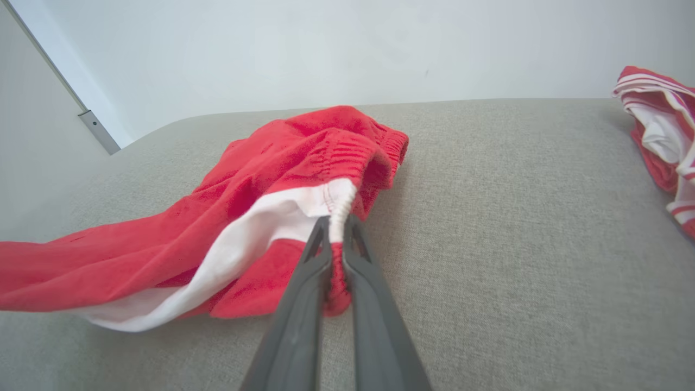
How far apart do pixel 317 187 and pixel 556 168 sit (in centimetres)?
20.0

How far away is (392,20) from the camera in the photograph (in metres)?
0.473

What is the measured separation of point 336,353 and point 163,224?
0.550 feet

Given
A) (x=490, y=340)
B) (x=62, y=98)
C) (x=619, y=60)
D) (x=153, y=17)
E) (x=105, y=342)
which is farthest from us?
(x=62, y=98)

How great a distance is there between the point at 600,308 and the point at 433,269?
8.3cm

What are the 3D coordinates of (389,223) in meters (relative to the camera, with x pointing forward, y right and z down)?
(0.197, 0.030, 0.005)

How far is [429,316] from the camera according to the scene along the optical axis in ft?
0.476

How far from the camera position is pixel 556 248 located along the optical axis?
0.156m

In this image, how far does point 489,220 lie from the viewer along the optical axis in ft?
0.596

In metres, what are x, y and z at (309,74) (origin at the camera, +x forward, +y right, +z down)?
(0.590, -0.086, -0.315)

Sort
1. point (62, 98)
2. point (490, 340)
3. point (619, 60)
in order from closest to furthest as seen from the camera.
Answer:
point (490, 340) → point (619, 60) → point (62, 98)

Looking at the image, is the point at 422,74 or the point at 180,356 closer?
the point at 180,356

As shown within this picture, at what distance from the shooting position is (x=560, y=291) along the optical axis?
139mm

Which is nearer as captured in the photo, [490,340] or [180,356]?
[490,340]

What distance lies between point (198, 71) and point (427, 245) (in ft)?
2.553

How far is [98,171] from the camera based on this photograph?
38.6cm

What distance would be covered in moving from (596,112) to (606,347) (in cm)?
26.6

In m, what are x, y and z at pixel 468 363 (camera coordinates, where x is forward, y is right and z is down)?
(0.127, 0.058, 0.071)

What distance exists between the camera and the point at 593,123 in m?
0.251

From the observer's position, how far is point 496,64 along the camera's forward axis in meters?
0.456

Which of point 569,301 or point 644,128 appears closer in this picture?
point 569,301

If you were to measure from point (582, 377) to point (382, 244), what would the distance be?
0.119 m

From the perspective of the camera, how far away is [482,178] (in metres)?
0.214
